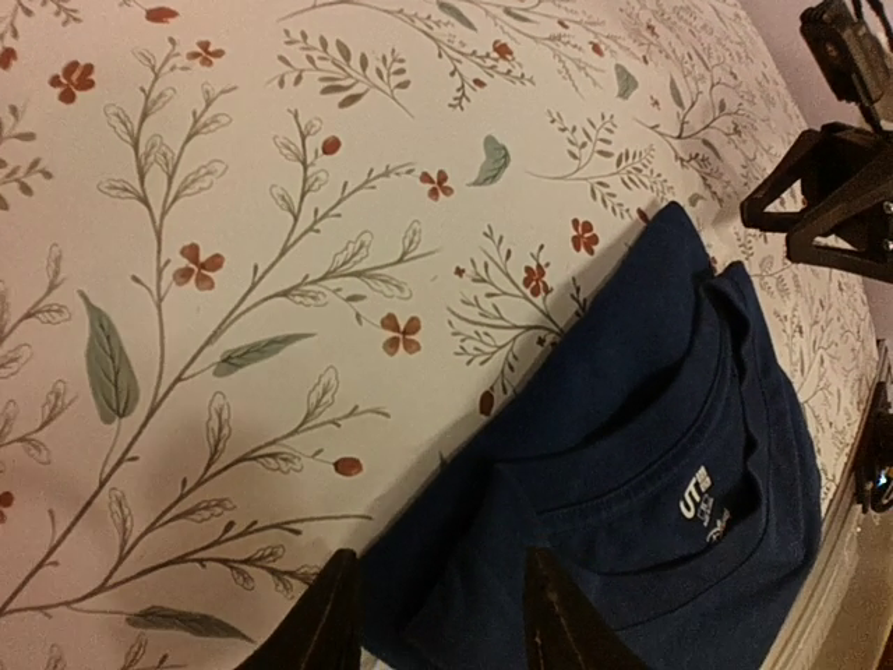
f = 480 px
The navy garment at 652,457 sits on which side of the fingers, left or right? right
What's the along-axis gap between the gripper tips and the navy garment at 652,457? around 2.2 inches
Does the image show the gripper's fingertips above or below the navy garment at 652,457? below
